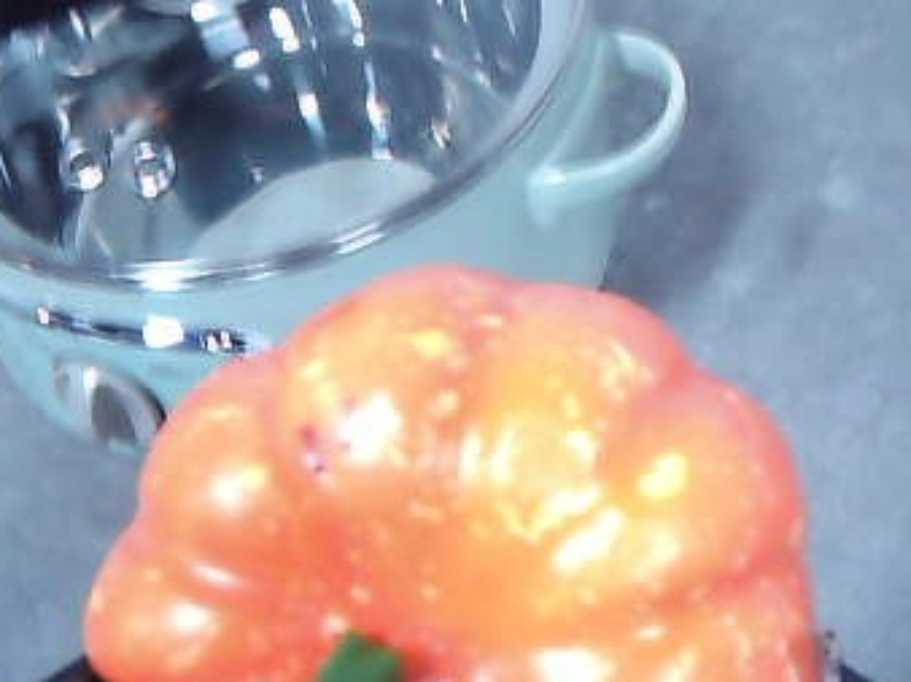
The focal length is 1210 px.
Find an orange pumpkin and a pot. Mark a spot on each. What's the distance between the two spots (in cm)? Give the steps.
Orange pumpkin: pixel (491, 615), depth ≈ 10.6 cm
Pot: pixel (572, 155), depth ≈ 39.2 cm
Difference in the image plane ≈ 11.5 cm
Depth difference = 39.2 - 10.6 = 28.6 cm
Total distance = sqrt(difference in the image plane^2 + depth difference^2) = sqrt(11.5^2 + 28.6^2) = 30.8 cm
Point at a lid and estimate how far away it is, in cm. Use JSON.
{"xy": [273, 52], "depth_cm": 52.1}
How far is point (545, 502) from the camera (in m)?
0.10
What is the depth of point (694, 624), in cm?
10.3
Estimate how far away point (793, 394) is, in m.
0.47
